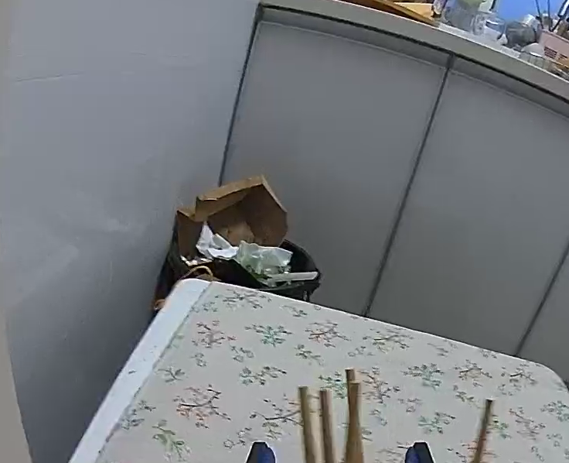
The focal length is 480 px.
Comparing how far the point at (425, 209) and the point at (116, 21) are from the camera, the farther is the point at (425, 209).
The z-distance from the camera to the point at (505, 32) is 1387 mm.
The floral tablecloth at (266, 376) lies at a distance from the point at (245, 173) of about 624 mm.
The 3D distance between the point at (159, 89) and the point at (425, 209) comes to 625 mm.
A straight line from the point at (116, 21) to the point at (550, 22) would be 1404 mm long.
